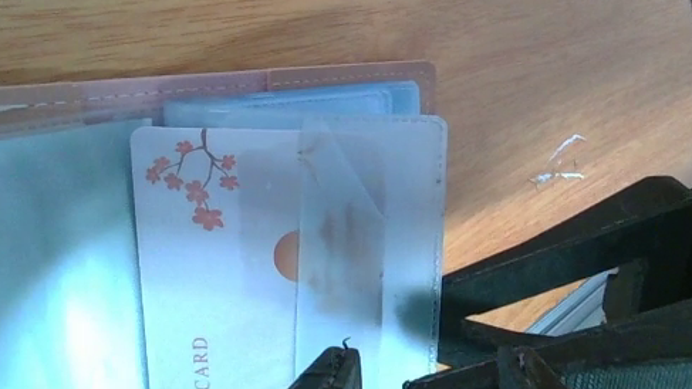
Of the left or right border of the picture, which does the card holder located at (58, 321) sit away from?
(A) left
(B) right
(B)
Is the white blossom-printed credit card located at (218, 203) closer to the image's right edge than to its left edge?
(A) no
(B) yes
(A)
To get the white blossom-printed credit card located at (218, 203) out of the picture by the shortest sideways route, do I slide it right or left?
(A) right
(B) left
(B)
